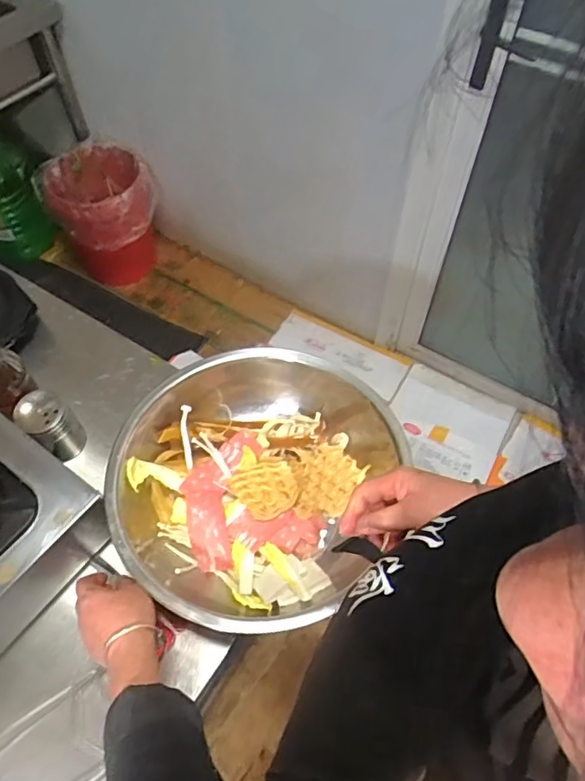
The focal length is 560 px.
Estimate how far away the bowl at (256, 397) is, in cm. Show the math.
Opposite edges: (107, 463), (408, 463)
True size ≈ 38.0 cm
Size in the image = 408 - 107 = 301 px
Distance = focal length · true size / size in the image = 560 · 38.0 / 301 = 70.7 cm
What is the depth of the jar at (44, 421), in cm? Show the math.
Opposite edges: (21, 398), (82, 451)
True size ≈ 11.2 cm
Size in the image = √((82 - 21)² + (451 - 398)²) = 81 px
Distance = focal length · true size / size in the image = 560 · 11.2 / 81 = 77.4 cm
